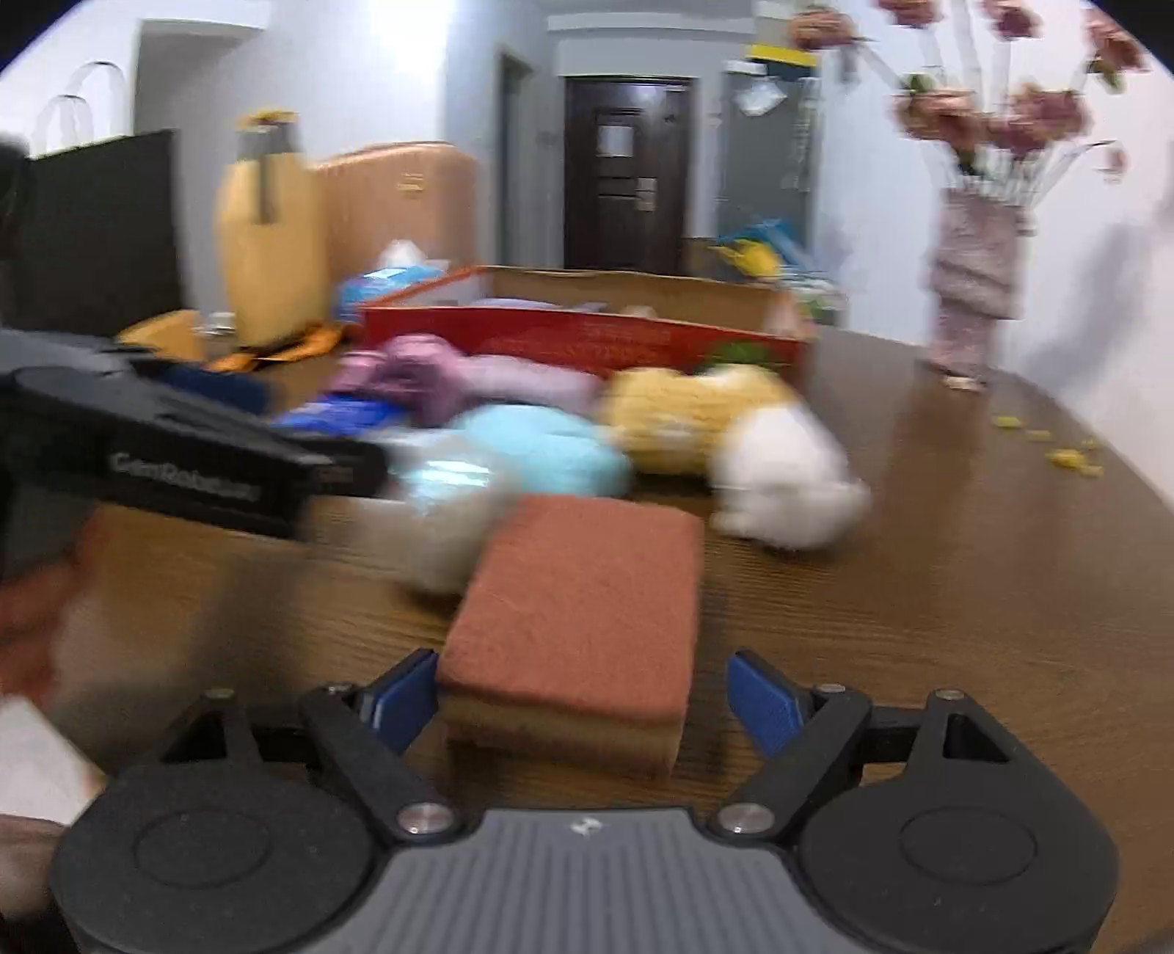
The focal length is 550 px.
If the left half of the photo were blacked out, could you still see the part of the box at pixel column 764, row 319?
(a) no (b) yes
(b) yes
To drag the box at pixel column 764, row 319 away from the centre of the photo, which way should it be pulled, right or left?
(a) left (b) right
(b) right
